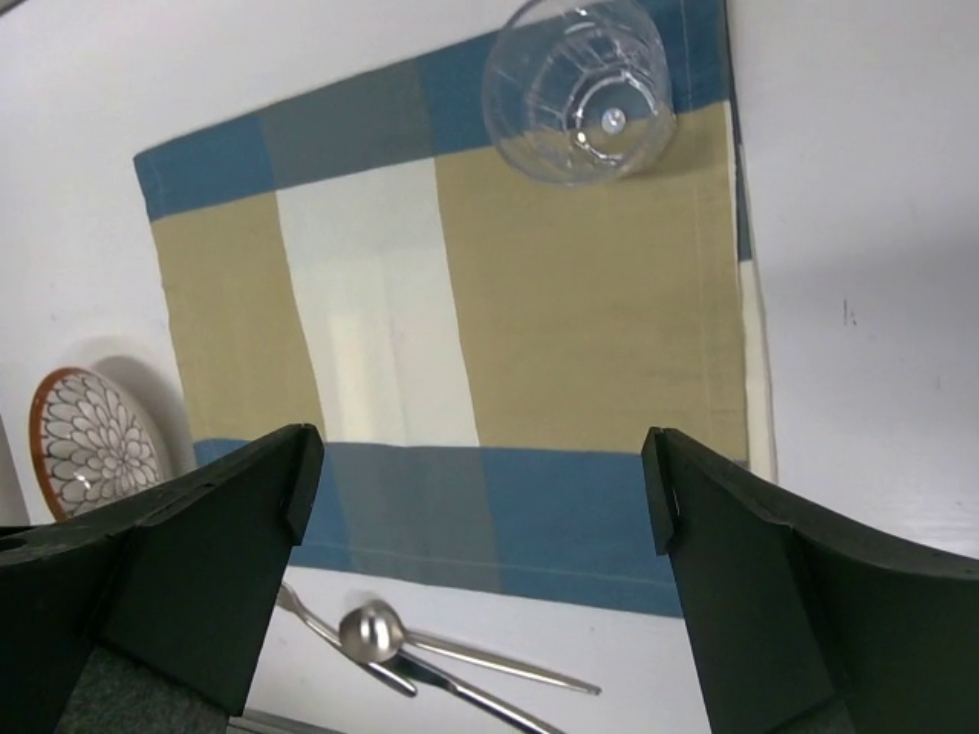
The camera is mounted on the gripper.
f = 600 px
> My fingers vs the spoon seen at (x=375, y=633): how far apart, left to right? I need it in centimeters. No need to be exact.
10 cm left.
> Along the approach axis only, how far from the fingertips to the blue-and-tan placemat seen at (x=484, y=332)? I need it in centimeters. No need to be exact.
Roughly 19 cm.
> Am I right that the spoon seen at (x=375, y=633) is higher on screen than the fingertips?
No.
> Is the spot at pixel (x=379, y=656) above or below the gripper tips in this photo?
Below.
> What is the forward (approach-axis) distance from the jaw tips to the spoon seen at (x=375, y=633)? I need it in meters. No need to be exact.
Roughly 0.06 m.
